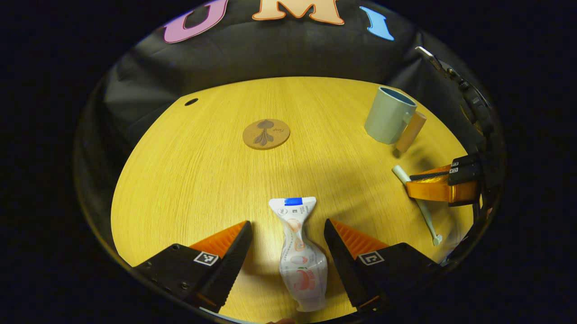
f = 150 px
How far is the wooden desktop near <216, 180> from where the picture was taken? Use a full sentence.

Relative to the camera, the wooden desktop near <216, 180> sits at a depth of 18.5 centimeters.

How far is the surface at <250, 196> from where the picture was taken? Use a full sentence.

Relative to the camera, the surface at <250, 196> sits at a depth of 17.0 centimeters.

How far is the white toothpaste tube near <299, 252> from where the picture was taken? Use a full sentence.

Relative to the camera, the white toothpaste tube near <299, 252> sits at a depth of 11.0 centimeters.

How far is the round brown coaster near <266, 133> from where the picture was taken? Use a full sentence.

Relative to the camera, the round brown coaster near <266, 133> sits at a depth of 23.7 centimeters.

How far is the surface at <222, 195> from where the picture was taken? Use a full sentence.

Relative to the camera, the surface at <222, 195> sits at a depth of 17.0 centimeters.

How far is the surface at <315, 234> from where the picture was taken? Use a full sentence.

Relative to the camera, the surface at <315, 234> sits at a depth of 13.9 centimeters.

